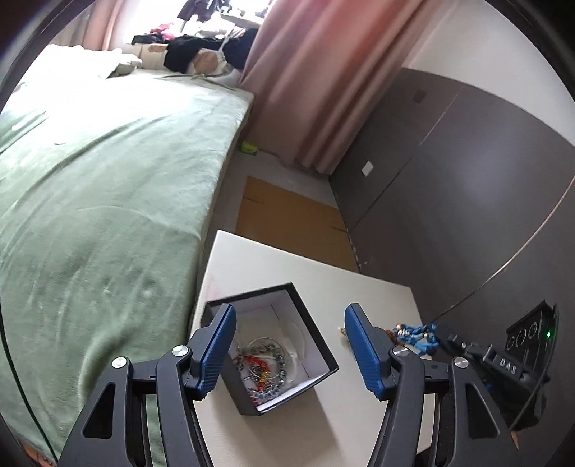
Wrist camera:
nearer to lens (the white table at (288, 266) / the spot at pixel (405, 148)): the white table at (288, 266)
nearer to lens (the green cover at (108, 180) / the open black box at (316, 350)): the open black box
nearer to lens (the spot at pixel (326, 175) / the spot at pixel (264, 160)): the spot at pixel (264, 160)
nearer to lens (the dark grey cabinet wall at (467, 180) / the spot at pixel (266, 176)): the dark grey cabinet wall at (467, 180)
measured depth of the spot at pixel (381, 294): 40.6 centimeters
direct distance the spot at pixel (264, 160)–the spot at pixel (266, 176): 21.6 centimeters
the open black box at (316, 350) distance from the dark grey cabinet wall at (467, 180): 87.0 centimeters
the spot at pixel (214, 176) z-depth: 43.4 centimeters
